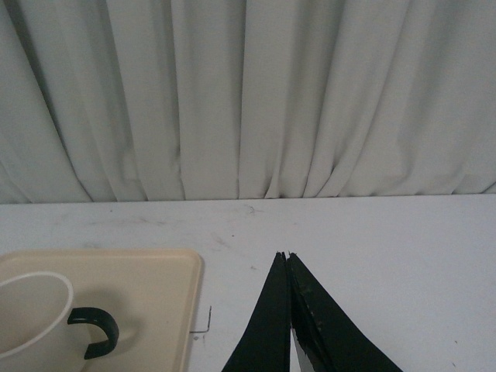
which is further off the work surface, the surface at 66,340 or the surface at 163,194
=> the surface at 66,340
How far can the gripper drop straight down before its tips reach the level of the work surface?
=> around 26.6 cm
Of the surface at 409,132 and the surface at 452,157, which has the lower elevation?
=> the surface at 452,157
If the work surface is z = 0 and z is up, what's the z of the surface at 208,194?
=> around 1.7 cm
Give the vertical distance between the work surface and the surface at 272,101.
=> around 20.5 cm
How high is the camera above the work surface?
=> around 33.9 cm
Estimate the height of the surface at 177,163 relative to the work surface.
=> around 9.0 cm
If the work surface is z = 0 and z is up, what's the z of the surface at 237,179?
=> around 5.3 cm
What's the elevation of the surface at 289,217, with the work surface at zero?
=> around 0.0 cm
